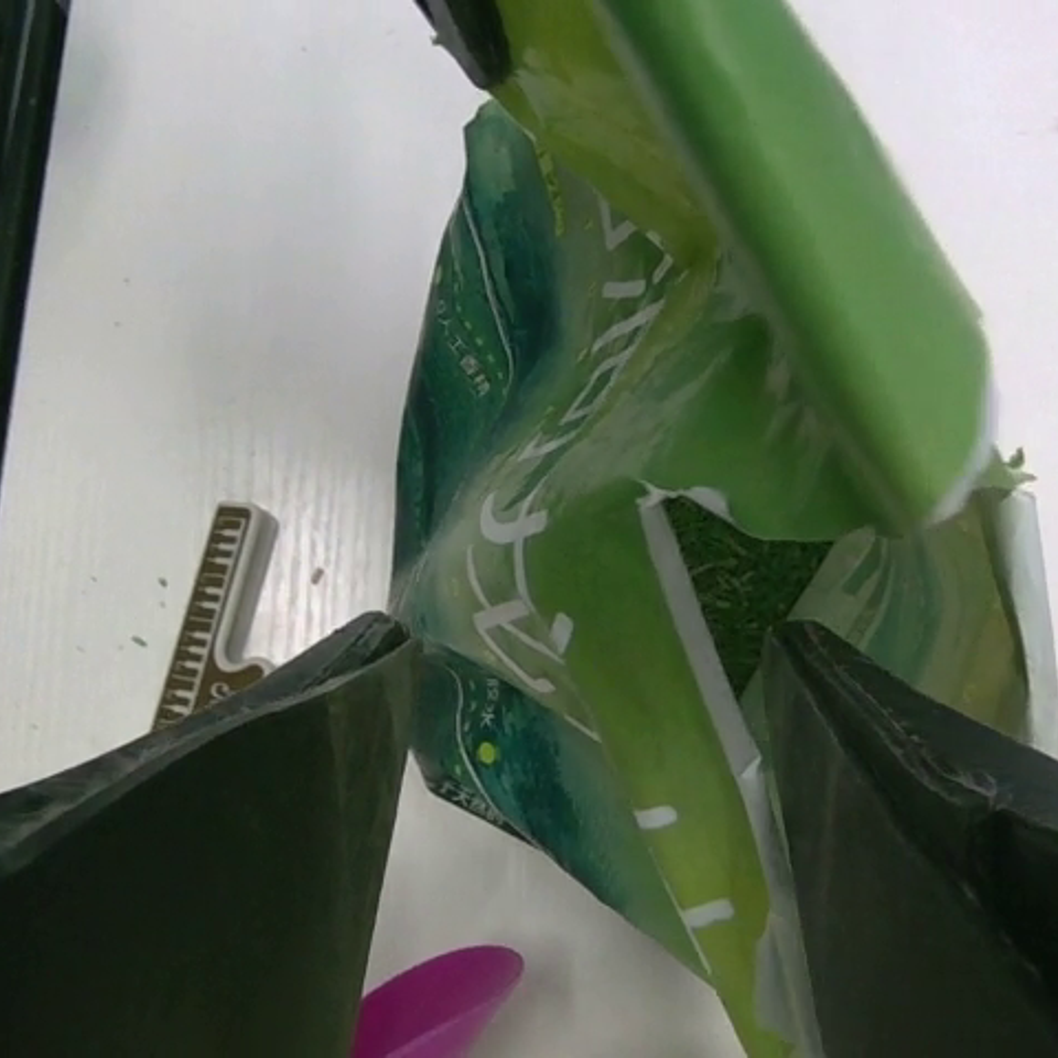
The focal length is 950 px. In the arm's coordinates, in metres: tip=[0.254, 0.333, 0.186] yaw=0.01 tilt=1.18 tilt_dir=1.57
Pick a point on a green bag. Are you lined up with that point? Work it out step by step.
Green bag: at (697, 468)
Where the gripper would land if lowered straight down: (587, 641)
Error right in the picture ≈ 0.011 m
Error up in the picture ≈ 0.008 m
Picture right, in the arm's axes = (cos(yaw), sin(yaw)) = (cos(0.01), sin(0.01)) = (1.000, 0.010)
Picture up, in the arm's axes = (-sin(yaw), cos(yaw)) = (-0.010, 1.000)
Move = error right * picture right + error up * picture up = 0.011 * (1.000, 0.010) + 0.008 * (-0.010, 1.000) = (0.011, 0.008) m
Target = tip + move = (0.254, 0.333) + (0.011, 0.008) = (0.265, 0.341) m
Distance to move = sqrt(0.011^2 + 0.008^2) = 0.014 m
Lined up (within 0.02 m)? 0.014 < 0.02, so yes
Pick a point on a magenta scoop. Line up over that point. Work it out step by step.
Magenta scoop: at (426, 1012)
Where the gripper would land if lowered straight down: (587, 641)
Error right in the picture ≈ -0.041 m
Error up in the picture ≈ -0.077 m
Picture right, in the arm's axes = (cos(yaw), sin(yaw)) = (cos(0.01), sin(0.01)) = (1.000, 0.010)
Picture up, in the arm's axes = (-sin(yaw), cos(yaw)) = (-0.010, 1.000)
Move = error right * picture right + error up * picture up = -0.041 * (1.000, 0.010) + (-0.077) * (-0.010, 1.000) = (-0.040, -0.077) m
Target = tip + move = (0.254, 0.333) + (-0.040, -0.077) = (0.214, 0.256) m
Distance to move = sqrt((-0.040)^2 + (-0.077)^2) = 0.087 m
Lined up before the move (within 0.02 m)? 0.087 >= 0.02, so no
